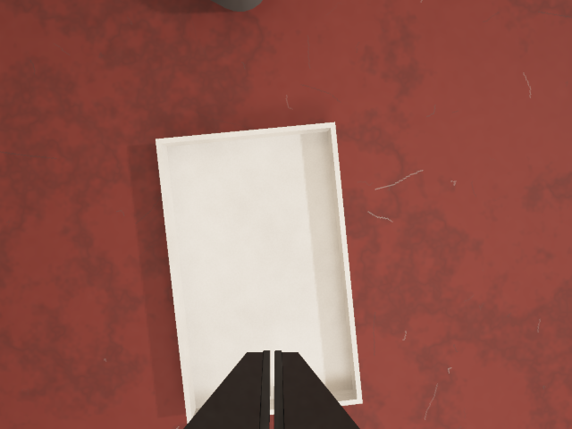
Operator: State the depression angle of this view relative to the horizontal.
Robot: about 87°
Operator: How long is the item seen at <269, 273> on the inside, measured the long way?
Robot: about 14.1 cm
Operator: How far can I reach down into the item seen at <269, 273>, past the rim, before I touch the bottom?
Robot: about 1.1 cm
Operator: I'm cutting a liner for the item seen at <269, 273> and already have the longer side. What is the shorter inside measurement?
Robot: about 8.5 cm
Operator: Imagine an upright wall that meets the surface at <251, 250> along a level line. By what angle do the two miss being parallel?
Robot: about 90°
